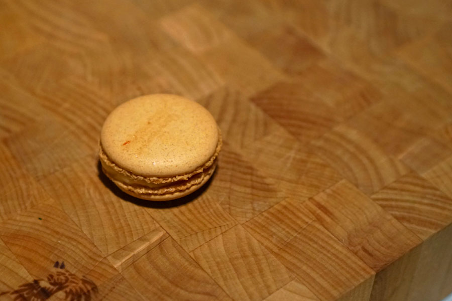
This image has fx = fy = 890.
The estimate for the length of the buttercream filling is 3.9 centimeters.
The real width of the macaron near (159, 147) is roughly 4.6 centimeters.
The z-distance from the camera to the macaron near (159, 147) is 32.8 centimeters.
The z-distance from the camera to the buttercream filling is 32.8 centimeters.
